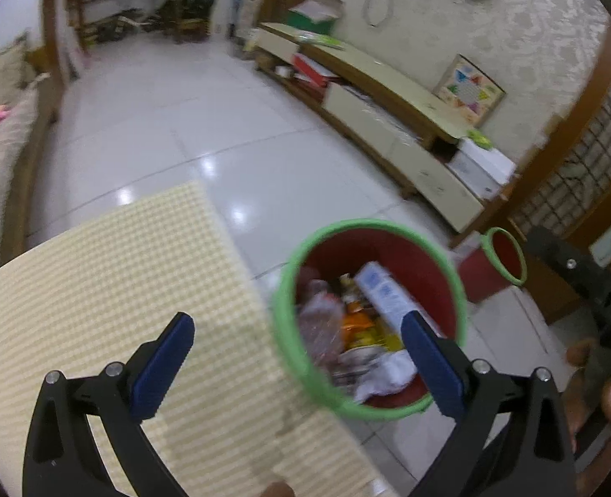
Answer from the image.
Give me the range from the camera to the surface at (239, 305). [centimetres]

25.7 cm

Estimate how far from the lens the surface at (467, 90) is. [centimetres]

89.4 cm

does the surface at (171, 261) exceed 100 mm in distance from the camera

yes

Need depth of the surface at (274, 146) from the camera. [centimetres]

110.1 cm

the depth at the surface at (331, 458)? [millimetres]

190 mm

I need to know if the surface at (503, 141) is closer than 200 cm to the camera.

yes

